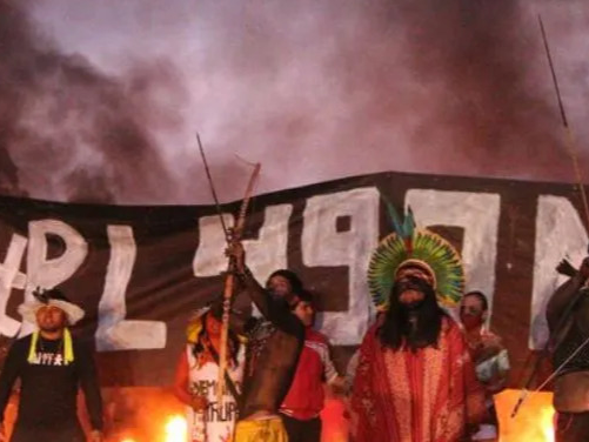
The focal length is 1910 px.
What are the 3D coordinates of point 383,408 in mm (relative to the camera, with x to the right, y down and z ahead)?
(462, 970, 9879)

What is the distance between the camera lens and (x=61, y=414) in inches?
518

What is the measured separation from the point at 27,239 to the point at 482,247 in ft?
15.0

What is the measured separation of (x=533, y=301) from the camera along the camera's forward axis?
62.1 ft

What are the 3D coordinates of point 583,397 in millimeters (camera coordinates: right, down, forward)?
(1456, 892, 9564)

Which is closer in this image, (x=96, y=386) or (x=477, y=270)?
(x=96, y=386)

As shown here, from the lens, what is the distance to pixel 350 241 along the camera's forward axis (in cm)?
1900

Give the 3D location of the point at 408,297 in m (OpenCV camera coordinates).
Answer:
(0.59, 0.40, 9.88)

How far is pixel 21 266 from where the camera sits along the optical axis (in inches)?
762

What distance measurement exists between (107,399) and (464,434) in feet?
38.0

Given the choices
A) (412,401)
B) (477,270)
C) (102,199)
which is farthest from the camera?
(102,199)

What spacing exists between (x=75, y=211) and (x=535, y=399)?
5.13 metres

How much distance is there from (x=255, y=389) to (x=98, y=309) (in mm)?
9650

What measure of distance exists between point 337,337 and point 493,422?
586 cm

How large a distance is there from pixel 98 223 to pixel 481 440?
7385 millimetres

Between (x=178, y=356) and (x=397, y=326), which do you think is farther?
(x=178, y=356)

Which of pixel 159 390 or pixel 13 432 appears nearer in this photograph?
pixel 13 432

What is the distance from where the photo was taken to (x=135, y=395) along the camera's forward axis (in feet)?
69.6

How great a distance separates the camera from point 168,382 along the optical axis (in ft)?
63.7

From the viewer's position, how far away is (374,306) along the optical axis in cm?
1880

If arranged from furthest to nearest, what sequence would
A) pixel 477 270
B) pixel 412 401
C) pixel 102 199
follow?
pixel 102 199, pixel 477 270, pixel 412 401

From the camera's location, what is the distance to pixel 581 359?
9674 mm

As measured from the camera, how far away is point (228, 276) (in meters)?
10.8
